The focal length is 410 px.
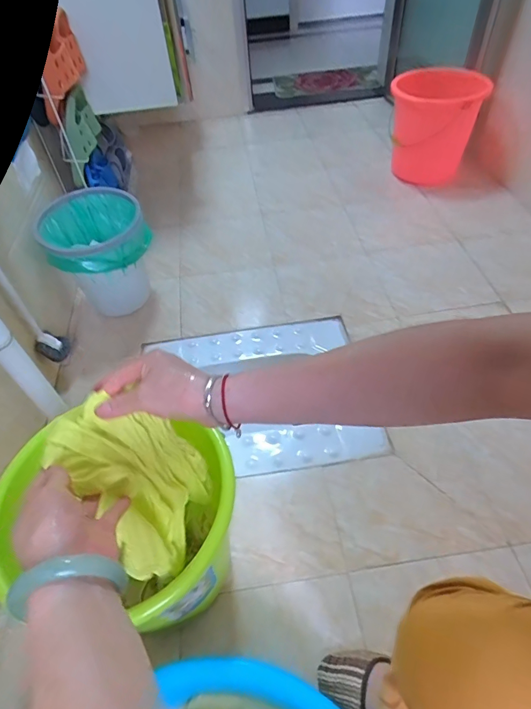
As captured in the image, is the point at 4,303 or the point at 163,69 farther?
the point at 163,69

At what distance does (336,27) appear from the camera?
2.325 meters

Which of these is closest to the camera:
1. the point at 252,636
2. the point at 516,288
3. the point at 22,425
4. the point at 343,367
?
the point at 343,367

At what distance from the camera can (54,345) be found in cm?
99.3

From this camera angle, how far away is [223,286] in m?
1.244

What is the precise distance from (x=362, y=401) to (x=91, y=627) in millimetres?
231

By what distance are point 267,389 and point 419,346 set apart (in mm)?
123

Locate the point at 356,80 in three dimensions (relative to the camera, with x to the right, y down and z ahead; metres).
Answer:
(0.388, -1.166, 1.756)

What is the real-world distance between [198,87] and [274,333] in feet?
4.417

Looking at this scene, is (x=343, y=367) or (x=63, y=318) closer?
(x=343, y=367)

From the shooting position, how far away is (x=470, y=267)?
124.4cm

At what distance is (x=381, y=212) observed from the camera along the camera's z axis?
1367mm

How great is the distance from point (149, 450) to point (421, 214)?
1251 millimetres

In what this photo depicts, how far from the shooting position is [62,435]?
1.265 feet

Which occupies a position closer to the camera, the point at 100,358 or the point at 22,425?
the point at 22,425

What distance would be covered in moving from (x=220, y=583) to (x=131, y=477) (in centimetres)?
44.3

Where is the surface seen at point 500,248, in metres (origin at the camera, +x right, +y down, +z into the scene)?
(0.747, -0.337, 1.310)

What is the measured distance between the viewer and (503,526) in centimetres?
77.4

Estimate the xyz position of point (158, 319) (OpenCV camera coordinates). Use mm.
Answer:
(-299, -97, 1151)

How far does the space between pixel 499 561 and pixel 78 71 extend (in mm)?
1466

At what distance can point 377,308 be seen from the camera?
1.154 m

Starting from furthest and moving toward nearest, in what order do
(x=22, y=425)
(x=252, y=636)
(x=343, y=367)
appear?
(x=22, y=425), (x=252, y=636), (x=343, y=367)

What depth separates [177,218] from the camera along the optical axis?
4.668ft
